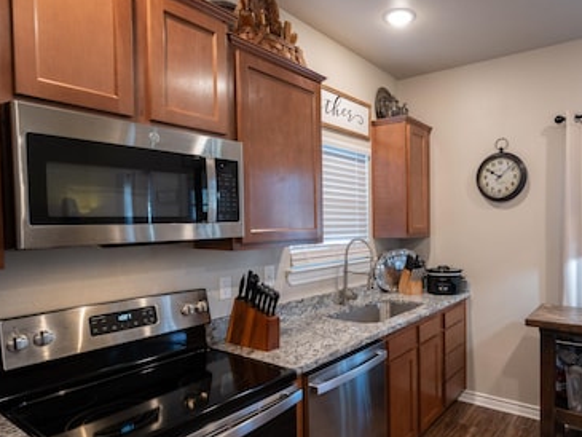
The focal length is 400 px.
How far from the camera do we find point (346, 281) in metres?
2.91

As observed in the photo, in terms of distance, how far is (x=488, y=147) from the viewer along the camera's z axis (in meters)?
3.07

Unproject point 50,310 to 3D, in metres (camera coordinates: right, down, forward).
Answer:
(-0.84, 0.34, 1.64)

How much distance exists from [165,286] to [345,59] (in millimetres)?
2068

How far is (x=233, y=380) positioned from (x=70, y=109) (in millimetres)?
1049

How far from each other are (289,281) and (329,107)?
1213 millimetres

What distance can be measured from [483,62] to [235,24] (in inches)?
86.4

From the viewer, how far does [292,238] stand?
2.11 meters

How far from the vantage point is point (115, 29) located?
1.51 m

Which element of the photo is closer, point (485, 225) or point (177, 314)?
point (177, 314)

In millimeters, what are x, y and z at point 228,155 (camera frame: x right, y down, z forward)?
(-235, -258, 1776)

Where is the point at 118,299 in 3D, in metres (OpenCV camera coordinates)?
(-0.67, 0.33, 1.80)

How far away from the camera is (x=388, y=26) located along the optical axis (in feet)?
8.69

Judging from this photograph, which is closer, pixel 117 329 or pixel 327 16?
pixel 117 329

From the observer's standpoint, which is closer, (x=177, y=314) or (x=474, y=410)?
(x=177, y=314)

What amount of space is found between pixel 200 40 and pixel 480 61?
241 cm

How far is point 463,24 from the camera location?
254cm

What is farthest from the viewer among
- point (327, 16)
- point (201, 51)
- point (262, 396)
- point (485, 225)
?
point (485, 225)

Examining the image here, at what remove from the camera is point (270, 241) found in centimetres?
200

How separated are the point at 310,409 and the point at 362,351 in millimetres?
418

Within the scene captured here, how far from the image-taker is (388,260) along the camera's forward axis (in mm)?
3200

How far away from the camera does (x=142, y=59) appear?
1571mm

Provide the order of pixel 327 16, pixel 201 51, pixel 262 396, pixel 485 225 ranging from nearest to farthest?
pixel 262 396 → pixel 201 51 → pixel 327 16 → pixel 485 225
